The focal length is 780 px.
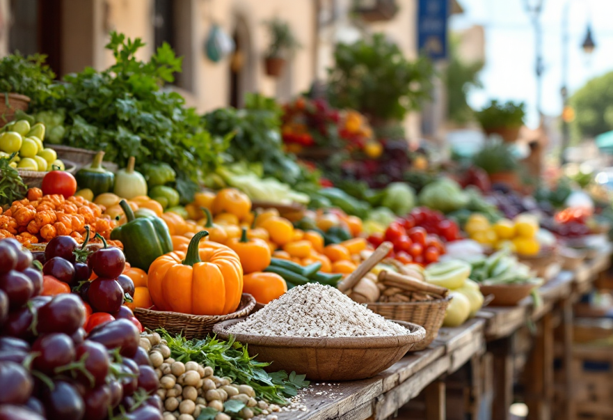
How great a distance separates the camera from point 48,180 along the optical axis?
2.82m

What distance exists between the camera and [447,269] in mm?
3946

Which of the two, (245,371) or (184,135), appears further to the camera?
(184,135)

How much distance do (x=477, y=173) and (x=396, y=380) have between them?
6170 mm

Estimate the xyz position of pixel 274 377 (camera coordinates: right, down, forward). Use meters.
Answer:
(-0.09, 0.47, 2.19)

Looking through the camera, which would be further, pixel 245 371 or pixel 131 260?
pixel 131 260

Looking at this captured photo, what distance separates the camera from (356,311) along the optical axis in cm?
244

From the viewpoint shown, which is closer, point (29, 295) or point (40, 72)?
point (29, 295)

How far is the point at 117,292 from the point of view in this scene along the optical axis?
2009 mm

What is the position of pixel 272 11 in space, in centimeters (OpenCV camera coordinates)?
(-51, -297, 1171)

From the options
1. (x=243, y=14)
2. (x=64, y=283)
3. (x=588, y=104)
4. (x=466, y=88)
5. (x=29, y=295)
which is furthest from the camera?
(x=588, y=104)

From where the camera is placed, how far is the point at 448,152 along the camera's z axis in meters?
15.2

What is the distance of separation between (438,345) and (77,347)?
5.87 ft

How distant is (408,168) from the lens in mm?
7878

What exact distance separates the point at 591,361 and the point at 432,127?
2345 centimetres

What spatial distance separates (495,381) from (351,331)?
3088 mm

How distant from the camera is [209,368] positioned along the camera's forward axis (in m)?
1.98

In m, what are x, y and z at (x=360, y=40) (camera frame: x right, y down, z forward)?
(0.63, -2.01, 9.28)

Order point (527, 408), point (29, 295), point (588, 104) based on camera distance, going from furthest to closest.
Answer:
1. point (588, 104)
2. point (527, 408)
3. point (29, 295)

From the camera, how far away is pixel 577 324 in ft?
21.0

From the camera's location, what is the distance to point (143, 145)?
3.65 m

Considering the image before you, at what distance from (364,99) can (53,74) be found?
5.71 metres

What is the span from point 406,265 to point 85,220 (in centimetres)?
191
